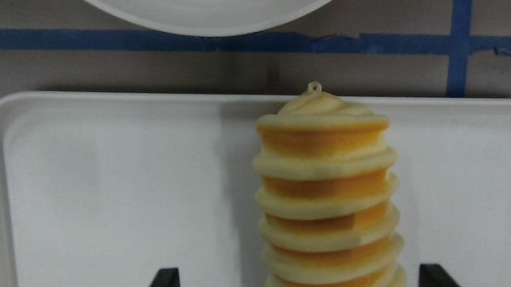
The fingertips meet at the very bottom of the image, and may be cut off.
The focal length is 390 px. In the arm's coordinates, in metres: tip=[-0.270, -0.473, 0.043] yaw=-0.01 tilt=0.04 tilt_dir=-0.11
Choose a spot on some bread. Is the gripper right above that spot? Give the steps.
Bread: pixel (328, 218)
Going straight down, the gripper lands at: (295, 269)
Gap right in the picture ≈ 0.013 m
Gap up in the picture ≈ 0.023 m
Picture right, in the arm's axes = (cos(yaw), sin(yaw)) = (cos(-0.01), sin(-0.01)) = (1.000, -0.010)
Picture up, in the arm's axes = (-sin(yaw), cos(yaw)) = (0.010, 1.000)
Move = gap right × picture right + gap up × picture up = 0.013 × (1.000, -0.010) + 0.023 × (0.010, 1.000) = (0.013, 0.023) m
Goal = tip + move = (-0.270, -0.473) + (0.013, 0.023) = (-0.257, -0.450) m
Distance to move = √(0.013² + 0.023²) = 0.026 m
Lined up (within 0.02 m)? 0.026 ≥ 0.02, so no
